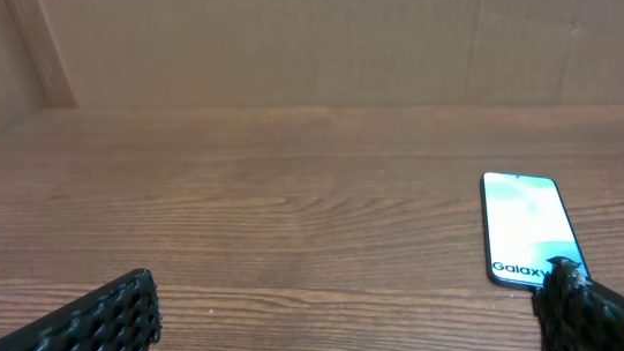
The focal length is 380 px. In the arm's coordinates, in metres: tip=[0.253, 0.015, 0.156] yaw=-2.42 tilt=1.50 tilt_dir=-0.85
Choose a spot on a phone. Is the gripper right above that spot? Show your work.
Phone: at (528, 231)
Spot straight below the gripper: below the picture
Offset right in the picture: about 0.171 m
Offset up in the picture: about 0.192 m
Picture right, in the arm's axes = (cos(yaw), sin(yaw)) = (cos(-2.42), sin(-2.42)) = (-0.751, -0.661)
Picture up, in the arm's axes = (-sin(yaw), cos(yaw)) = (0.661, -0.751)
Move = offset right * picture right + offset up * picture up = 0.171 * (-0.751, -0.661) + 0.192 * (0.661, -0.751) = (-0.002, -0.257) m
New position = tip + move = (0.253, 0.015) + (-0.002, -0.257) = (0.251, -0.242) m
Distance to move = sqrt((-0.002)^2 + (-0.257)^2) = 0.257 m
Lined up (within 0.02 m)? 0.257 >= 0.02, so no
